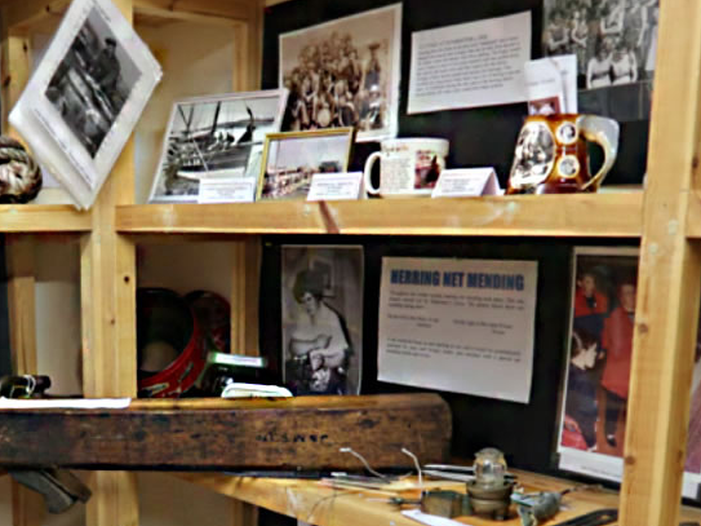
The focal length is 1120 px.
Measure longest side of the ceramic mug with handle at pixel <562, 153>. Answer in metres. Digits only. 0.14
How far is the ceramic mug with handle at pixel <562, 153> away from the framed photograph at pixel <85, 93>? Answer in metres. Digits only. 0.75
